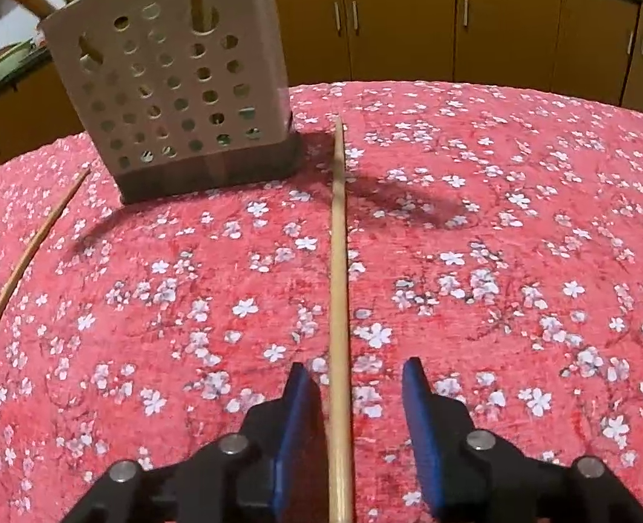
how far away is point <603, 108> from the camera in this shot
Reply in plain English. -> Point <603, 108> sits 27.2 centimetres from the camera.
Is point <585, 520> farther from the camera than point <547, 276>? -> No.
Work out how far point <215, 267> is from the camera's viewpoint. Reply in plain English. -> The distance from the camera to point <215, 267> is 17.5 centimetres.
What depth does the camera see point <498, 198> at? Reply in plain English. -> Relative to the camera, point <498, 198> sits at a depth of 18.6 centimetres.
